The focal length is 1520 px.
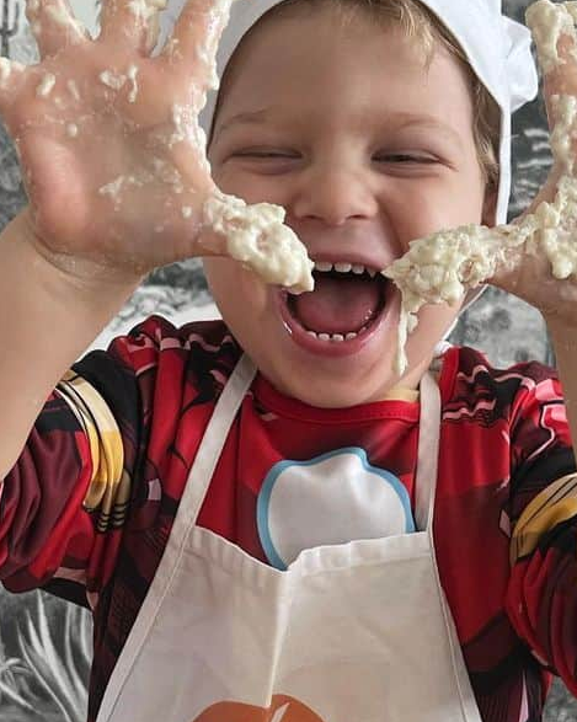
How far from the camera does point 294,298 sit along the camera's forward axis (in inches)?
33.7

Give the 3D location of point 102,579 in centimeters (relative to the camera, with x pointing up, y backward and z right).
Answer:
(-13, -93, -11)

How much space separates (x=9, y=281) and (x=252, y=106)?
1.03 feet

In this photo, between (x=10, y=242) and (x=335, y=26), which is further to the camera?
(x=335, y=26)

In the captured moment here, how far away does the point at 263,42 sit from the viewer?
34.7 inches

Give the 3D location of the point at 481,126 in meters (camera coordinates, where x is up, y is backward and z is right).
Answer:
(0.14, -0.93, 0.12)

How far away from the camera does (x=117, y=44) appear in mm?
534

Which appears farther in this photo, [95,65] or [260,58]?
[260,58]

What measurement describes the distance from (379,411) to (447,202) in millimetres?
136

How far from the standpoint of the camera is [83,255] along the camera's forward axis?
1.86 ft

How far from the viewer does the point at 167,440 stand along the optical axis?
911mm

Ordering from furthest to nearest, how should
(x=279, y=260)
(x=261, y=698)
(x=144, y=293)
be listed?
(x=144, y=293), (x=261, y=698), (x=279, y=260)

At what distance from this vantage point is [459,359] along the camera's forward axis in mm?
981

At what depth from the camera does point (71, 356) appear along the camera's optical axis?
2.00 ft

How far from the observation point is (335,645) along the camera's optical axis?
832 millimetres

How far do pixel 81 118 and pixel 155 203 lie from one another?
0.04 meters

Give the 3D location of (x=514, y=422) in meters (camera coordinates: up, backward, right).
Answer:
(-0.04, -0.91, 0.14)

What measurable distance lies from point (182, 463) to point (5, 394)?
30 centimetres

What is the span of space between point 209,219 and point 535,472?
38 cm

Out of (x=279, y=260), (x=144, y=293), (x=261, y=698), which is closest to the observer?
(x=279, y=260)

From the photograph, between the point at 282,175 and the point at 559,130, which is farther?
the point at 282,175

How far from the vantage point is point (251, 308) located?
857 mm

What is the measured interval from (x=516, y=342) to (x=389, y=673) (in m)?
0.83
